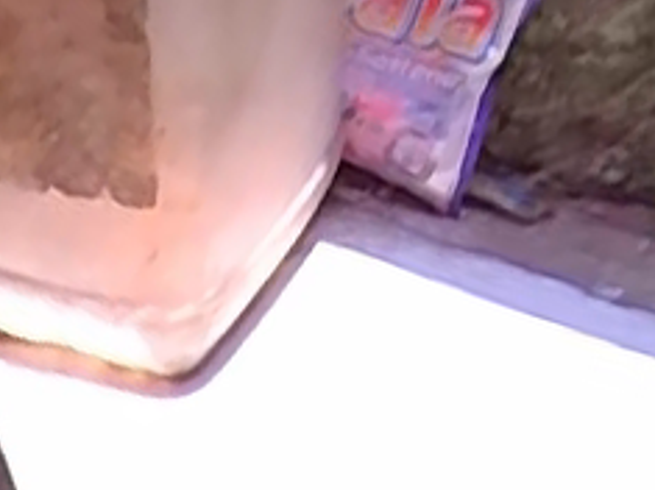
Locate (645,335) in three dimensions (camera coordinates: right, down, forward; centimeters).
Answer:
(12.2, 3.5, 62.4)

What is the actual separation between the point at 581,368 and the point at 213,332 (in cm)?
15.3

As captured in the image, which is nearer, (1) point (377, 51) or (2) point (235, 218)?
(2) point (235, 218)

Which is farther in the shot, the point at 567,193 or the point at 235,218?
the point at 567,193

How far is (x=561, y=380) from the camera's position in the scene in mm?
650

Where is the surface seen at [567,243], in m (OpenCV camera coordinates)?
(0.104, -0.001, 0.699)

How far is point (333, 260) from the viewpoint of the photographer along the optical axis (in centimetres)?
67.8

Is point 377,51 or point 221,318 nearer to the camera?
point 221,318

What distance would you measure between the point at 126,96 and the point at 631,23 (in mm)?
229

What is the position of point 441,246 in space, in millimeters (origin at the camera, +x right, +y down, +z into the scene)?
(47, 0, 664)

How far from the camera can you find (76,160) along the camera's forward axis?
53.3 cm

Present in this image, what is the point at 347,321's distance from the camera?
0.700 m

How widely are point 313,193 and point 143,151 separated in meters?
0.132

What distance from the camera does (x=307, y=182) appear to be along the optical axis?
0.627 m

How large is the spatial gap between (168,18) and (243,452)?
34.3 cm

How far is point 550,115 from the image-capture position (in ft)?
2.220

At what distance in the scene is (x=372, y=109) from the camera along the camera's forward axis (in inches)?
26.47

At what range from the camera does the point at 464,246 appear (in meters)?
0.670

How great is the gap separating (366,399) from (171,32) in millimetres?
280

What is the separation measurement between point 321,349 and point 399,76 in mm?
136

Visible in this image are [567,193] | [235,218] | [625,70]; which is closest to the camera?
[235,218]

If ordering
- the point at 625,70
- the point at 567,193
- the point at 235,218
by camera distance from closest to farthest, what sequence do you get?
the point at 235,218
the point at 625,70
the point at 567,193

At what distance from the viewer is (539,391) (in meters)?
0.665
